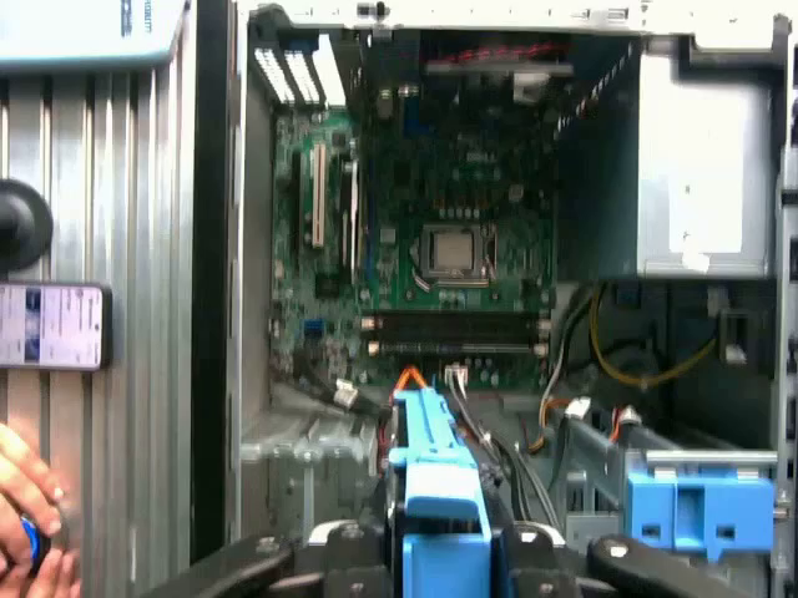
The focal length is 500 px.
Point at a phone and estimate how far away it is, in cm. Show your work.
Location: (54, 324)
Opposite edges: (53, 369), (56, 283)
Size in pixels = sqrt((56 - 53)^2 + (369 - 283)^2) = 86 px
Real size ≈ 8.0 cm
Depth = focal length * real size / size in pixels = 500 * 8.0 / 86 = 46.5 cm
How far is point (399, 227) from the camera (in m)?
0.442
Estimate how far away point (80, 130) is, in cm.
45.7
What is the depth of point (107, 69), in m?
0.433
